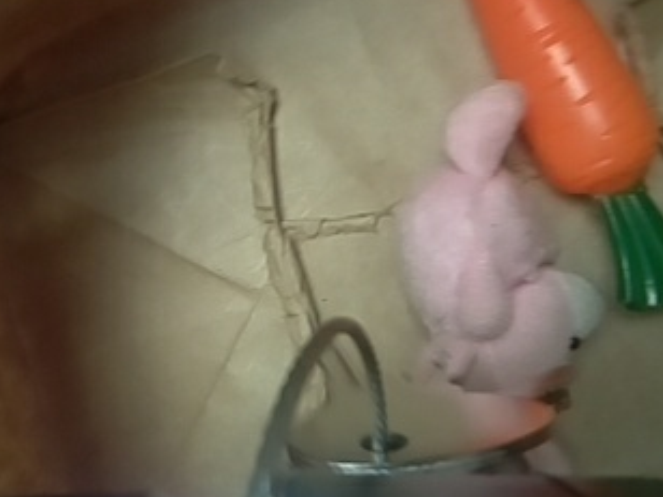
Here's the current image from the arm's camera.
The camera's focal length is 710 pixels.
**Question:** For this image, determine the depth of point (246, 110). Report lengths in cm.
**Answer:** around 20.5 cm

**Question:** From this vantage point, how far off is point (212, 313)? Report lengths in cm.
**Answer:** around 20.6 cm

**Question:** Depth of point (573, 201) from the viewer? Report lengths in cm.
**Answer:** around 20.2 cm

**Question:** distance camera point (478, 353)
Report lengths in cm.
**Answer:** around 17.4 cm

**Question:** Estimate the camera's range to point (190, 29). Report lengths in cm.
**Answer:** around 20.4 cm

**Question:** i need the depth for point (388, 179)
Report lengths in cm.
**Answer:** around 20.7 cm

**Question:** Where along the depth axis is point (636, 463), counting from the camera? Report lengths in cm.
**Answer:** around 20.5 cm

